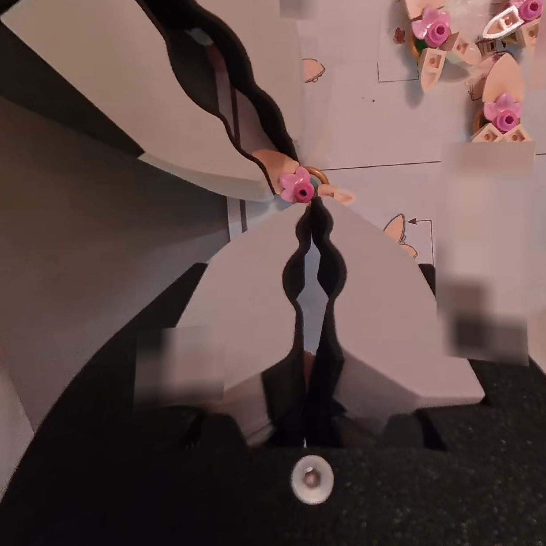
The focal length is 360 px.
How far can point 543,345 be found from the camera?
0.150 meters

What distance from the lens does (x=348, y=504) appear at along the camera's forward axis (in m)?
0.050

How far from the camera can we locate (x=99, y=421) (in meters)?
0.067

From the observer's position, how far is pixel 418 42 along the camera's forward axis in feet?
0.425

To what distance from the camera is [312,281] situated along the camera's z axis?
15.9 centimetres

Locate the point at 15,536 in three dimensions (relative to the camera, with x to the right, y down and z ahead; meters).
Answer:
(-0.033, 0.034, 0.056)

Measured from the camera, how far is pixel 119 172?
16.2 cm

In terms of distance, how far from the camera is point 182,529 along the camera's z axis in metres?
0.050

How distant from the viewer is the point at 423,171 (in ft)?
0.471

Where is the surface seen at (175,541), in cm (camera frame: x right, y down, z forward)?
(-1.1, 3.2, 5.0)

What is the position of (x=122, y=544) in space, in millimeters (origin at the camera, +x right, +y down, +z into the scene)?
(-17, 32, 50)

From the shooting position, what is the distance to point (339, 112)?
144mm
